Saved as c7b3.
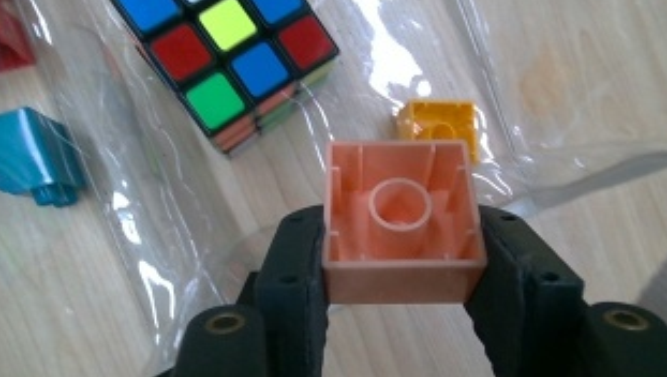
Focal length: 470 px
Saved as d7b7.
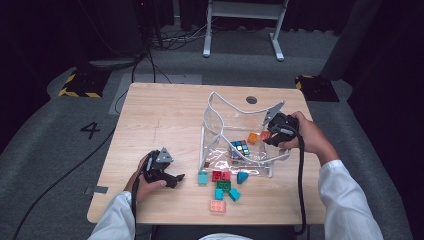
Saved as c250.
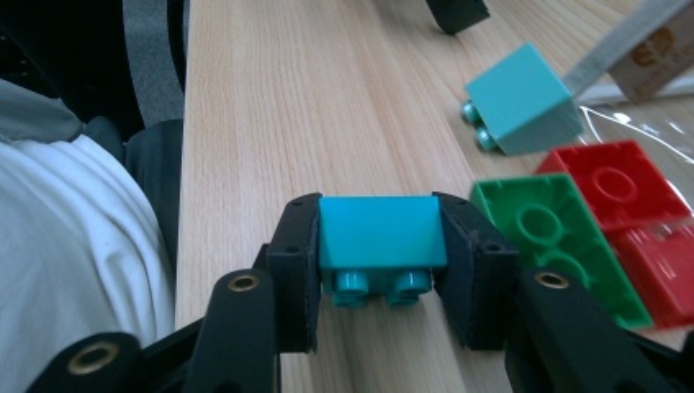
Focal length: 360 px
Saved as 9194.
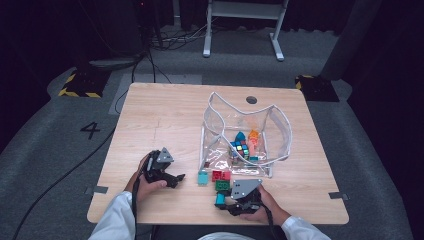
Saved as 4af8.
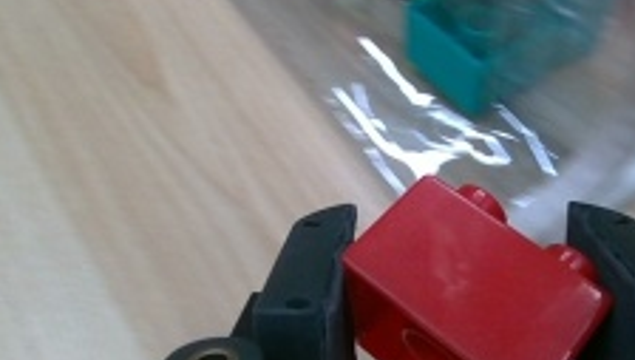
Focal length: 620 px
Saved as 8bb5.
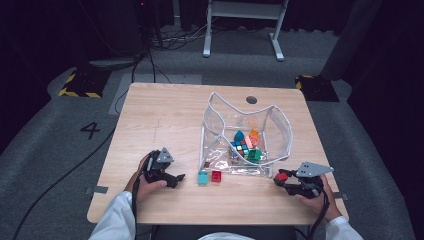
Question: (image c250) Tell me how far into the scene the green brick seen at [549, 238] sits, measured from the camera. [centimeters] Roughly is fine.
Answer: 10 centimetres

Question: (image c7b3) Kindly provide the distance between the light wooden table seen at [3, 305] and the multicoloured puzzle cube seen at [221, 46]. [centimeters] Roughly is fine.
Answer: 14 centimetres

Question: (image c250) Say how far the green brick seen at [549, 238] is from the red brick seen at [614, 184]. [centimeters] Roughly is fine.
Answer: 4 centimetres

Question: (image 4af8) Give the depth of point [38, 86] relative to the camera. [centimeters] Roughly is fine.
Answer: 20 centimetres

